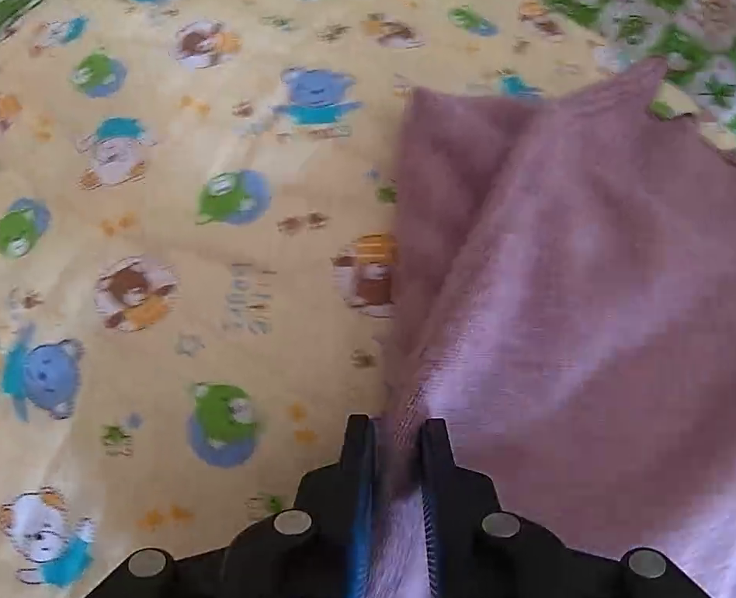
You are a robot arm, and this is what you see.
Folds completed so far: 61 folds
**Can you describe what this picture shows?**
A black two-fingered gripper is at the edge of a mauve-pink cloth item lying on a pale yellow sheet printed with cartoon animals.

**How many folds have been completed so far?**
So far, 61 folds have been completed.

**In this picture, how far from the camera is pixel [489, 554]? Reply in plain English.**
Approximately 7.1 cm.

**Say whether the yellow sheet near [96, 253] sits closer to the lens than pixel [446, 386] does. Return a boolean.**
False

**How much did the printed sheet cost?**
The photo can't tell us what the sheet cost.

**what depth is the small garment near [640, 331] at
Reply in plain English.**
Its depth is about 16.2 cm.

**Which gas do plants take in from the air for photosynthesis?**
Plants take in carbon dioxide for photosynthesis.

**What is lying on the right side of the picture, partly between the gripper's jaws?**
A mauve-pink piece of fabric

